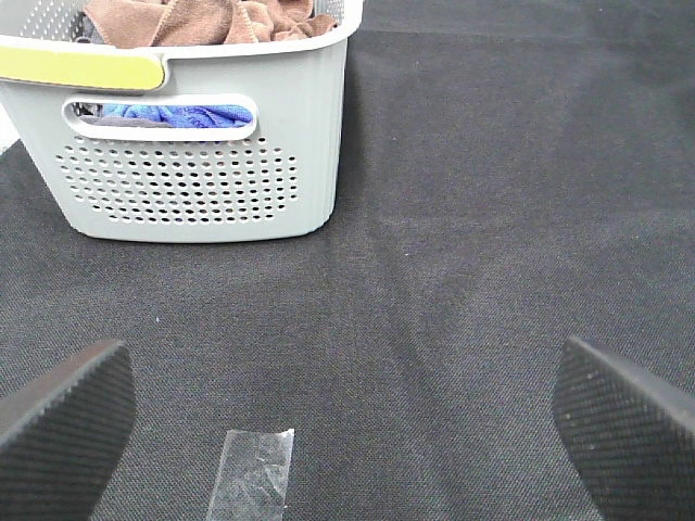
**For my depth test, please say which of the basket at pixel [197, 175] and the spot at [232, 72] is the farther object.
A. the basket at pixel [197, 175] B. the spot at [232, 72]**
A

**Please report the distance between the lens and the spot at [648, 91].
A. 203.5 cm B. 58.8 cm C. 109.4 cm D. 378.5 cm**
B

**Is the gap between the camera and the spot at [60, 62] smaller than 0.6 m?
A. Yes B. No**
A

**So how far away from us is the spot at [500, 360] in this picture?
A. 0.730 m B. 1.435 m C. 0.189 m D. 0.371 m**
D

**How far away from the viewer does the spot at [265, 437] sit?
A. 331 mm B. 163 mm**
A

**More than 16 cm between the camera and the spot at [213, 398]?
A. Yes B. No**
A

